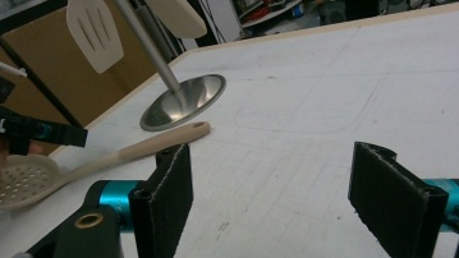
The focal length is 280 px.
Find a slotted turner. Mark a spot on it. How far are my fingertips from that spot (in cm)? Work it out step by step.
Where the fingertips would meet: pixel (265, 167), depth: about 11.2 cm
Slotted turner: pixel (90, 18), depth: about 36.5 cm
Forward = object depth - fingertip depth = 36.5 - 11.2 = 25.3 cm
Right of the fingertips: about -21.2 cm
Down from the fingertips: about -18.3 cm
Distance = sqrt(forward^2 + right^2 + down^2) = sqrt(25.3^2 + (-21.2)^2 + (-18.3)^2) = 37.7 cm
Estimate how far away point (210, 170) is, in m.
0.268
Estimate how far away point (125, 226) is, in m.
0.072
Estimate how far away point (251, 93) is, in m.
0.357
